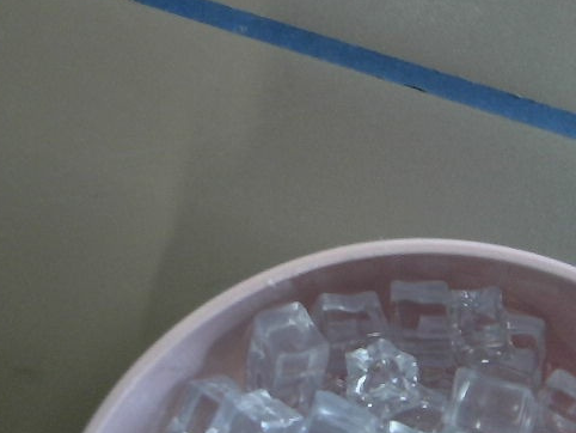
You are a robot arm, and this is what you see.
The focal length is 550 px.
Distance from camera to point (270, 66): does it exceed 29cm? No
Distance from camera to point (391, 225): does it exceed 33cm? No
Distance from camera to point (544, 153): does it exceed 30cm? No
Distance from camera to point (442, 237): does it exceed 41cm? No
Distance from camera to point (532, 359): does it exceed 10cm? Yes
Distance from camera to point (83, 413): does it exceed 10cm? Yes
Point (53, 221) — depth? About 24.0cm
